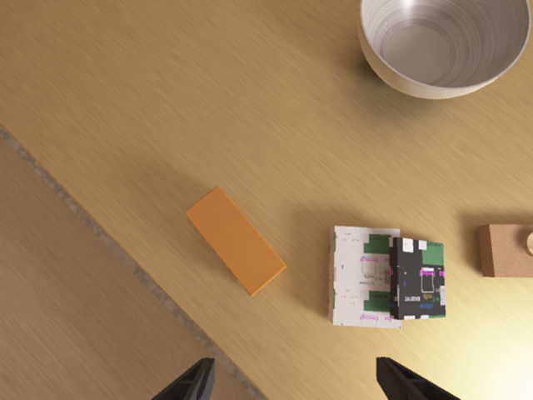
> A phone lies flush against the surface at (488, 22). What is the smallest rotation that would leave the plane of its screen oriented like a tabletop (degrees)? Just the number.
58
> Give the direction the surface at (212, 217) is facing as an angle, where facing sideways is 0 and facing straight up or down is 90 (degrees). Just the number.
90
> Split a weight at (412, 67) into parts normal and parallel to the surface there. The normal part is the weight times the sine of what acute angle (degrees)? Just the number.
90
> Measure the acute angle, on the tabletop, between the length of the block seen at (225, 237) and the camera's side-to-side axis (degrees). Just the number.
50
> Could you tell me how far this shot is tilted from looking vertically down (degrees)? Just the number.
11
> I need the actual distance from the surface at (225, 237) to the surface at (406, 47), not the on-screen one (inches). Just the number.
11.5
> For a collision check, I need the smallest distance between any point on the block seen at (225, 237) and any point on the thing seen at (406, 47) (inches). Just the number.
7.3
